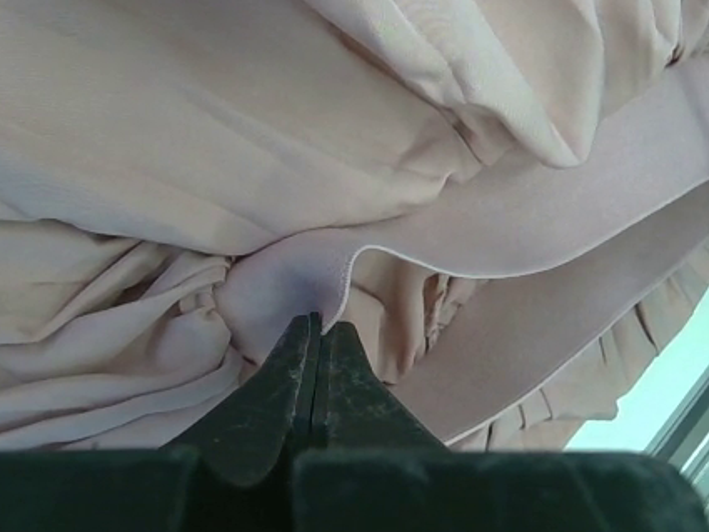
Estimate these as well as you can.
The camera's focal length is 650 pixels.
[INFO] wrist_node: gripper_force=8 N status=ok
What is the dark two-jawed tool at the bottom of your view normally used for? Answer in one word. Gripping
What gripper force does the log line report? The log line reports a gripper force of 8 N.
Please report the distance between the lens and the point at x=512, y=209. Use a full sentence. The depth of the point at x=512, y=209 is 18.9 cm.
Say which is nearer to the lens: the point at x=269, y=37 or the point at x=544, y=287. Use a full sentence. Checking the point at x=269, y=37 against the point at x=544, y=287, the one with less depth is the point at x=269, y=37.
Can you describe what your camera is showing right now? A dark gripper is closed at the edge of a smooth band on some pale pinkish-beige fabric, which is gathered and folded around it.
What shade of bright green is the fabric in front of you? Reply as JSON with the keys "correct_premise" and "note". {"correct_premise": false, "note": "The fabric isn't bright green; it is a pale pinkish beige."}
